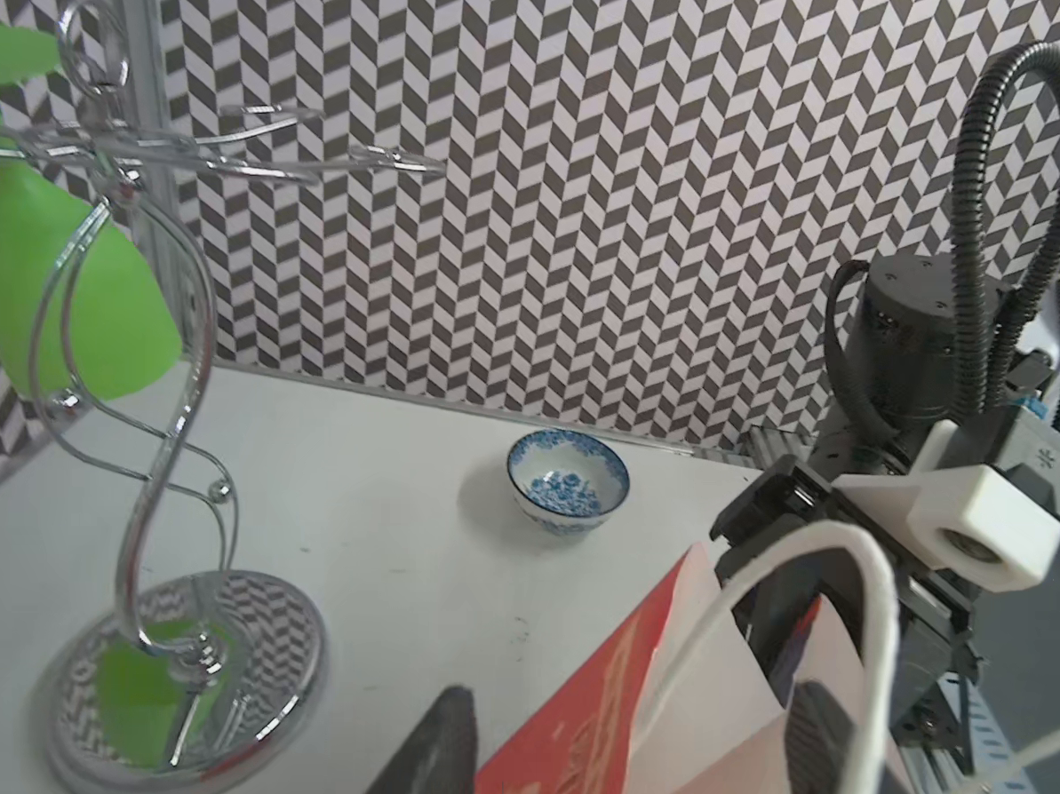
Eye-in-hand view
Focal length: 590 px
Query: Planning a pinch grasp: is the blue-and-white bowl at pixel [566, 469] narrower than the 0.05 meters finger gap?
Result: no
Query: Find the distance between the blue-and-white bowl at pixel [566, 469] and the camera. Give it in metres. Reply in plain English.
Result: Around 0.608 meters.
